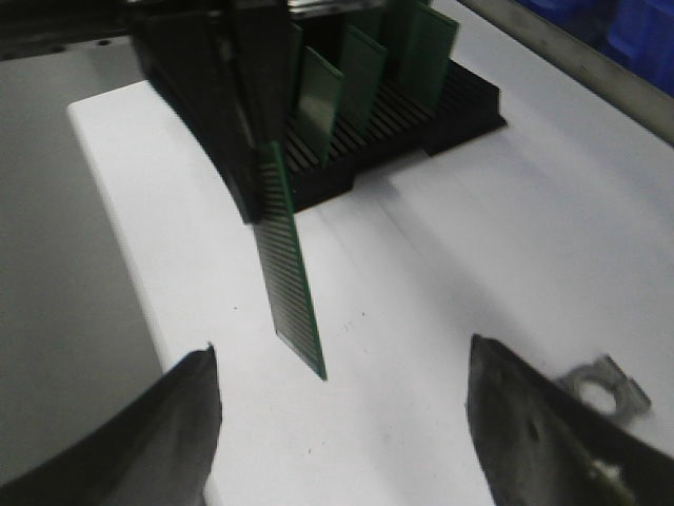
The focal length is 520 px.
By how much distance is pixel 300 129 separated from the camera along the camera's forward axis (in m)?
0.463

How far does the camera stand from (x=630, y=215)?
17.50 inches

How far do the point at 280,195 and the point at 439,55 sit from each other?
343 mm

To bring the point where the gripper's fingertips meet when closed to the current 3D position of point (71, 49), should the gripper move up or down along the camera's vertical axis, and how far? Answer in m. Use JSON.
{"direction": "up", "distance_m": 0.096}

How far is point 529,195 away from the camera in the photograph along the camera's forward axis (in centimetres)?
46.1

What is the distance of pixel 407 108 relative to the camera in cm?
48.8

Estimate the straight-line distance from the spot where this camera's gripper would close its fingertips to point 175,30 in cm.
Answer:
12.2

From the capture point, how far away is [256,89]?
179mm

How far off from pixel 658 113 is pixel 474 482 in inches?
15.53

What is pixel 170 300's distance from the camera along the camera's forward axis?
1.294 ft

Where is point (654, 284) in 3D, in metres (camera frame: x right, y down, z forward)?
(0.246, 0.033, 0.401)

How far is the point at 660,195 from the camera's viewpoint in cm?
45.9

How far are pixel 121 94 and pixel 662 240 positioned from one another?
54.0 centimetres

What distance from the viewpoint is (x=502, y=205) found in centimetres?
45.5

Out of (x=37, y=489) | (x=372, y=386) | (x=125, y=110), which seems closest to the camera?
(x=37, y=489)

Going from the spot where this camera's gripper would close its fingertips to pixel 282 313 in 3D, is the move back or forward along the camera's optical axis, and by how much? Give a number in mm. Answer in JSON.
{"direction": "forward", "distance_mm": 93}

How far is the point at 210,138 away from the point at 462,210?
1.032 feet

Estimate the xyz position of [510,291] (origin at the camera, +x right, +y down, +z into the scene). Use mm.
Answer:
(135, 39, 398)

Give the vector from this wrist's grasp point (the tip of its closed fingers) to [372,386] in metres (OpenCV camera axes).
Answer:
(0.023, 0.066, 0.234)

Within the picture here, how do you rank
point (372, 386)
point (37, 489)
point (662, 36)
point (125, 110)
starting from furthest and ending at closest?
point (125, 110) > point (662, 36) > point (372, 386) > point (37, 489)

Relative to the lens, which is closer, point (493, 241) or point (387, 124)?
point (493, 241)

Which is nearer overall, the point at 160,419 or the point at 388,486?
the point at 160,419

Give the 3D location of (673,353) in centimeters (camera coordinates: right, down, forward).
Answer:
(23.7, 7.8, 36.4)

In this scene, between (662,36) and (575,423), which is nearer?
(575,423)

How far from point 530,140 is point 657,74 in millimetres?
129

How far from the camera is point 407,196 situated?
0.463m

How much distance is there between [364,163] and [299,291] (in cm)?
29.4
